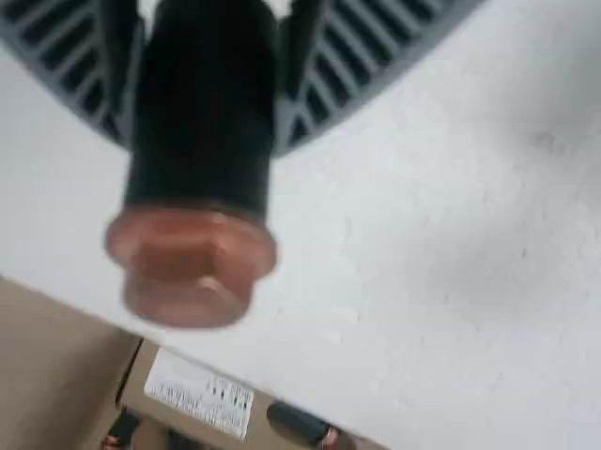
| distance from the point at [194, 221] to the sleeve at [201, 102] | 3.2 cm |
